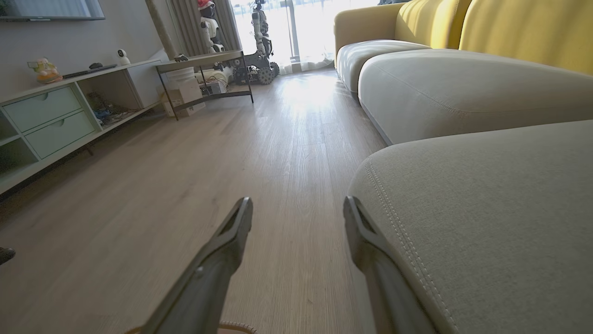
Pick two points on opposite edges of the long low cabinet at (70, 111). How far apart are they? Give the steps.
Physical size ≈ 36.1 cm
Endpoints: (55, 83), (88, 142)
Size in the image = sqrt((88 - 55)^2 + (142 - 83)^2) = 68 px
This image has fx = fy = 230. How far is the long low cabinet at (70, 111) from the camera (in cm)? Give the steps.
Depth = focal length * physical size / size in the image = 230 * 36.1 / 68 = 122.1 cm
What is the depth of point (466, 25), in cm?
120.2
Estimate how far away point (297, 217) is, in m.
0.773
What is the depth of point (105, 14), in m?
1.972
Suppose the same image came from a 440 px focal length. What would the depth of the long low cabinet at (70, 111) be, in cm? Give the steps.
Depth = focal length * physical size / size in the image = 440 * 36.1 / 68 = 233.6 cm
